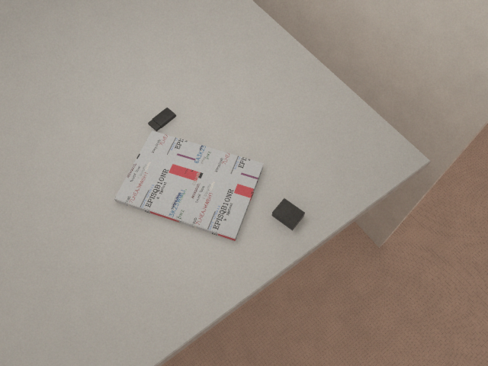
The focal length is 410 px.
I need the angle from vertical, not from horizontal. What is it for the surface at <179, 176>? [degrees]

90

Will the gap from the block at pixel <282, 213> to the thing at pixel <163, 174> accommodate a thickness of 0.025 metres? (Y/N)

Y.

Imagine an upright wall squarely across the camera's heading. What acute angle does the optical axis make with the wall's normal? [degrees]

62

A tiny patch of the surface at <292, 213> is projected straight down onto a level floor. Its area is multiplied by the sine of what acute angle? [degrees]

90

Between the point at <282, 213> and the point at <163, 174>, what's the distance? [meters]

0.229

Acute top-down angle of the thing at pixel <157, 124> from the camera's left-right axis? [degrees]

47

